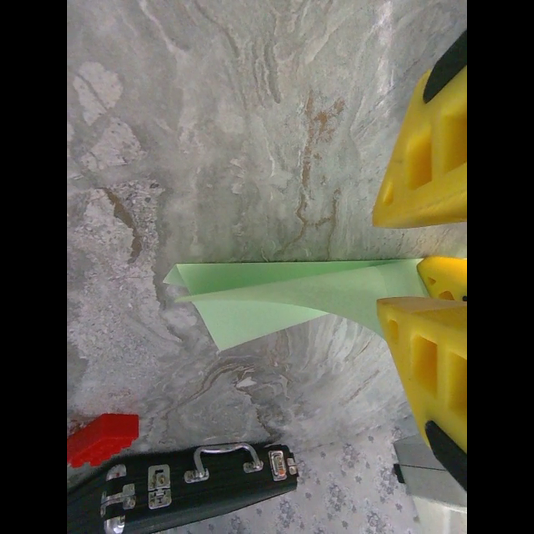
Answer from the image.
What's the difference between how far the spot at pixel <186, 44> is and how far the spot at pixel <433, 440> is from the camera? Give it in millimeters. 25
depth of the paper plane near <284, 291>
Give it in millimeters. 171
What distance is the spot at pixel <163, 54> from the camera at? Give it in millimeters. 87
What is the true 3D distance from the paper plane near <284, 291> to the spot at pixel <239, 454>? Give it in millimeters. 394
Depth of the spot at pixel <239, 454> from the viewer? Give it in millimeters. 464
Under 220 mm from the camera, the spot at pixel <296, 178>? yep
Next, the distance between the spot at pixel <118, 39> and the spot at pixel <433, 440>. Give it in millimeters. 117
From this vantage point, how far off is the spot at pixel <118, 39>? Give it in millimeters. 82
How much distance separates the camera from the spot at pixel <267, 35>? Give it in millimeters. 90
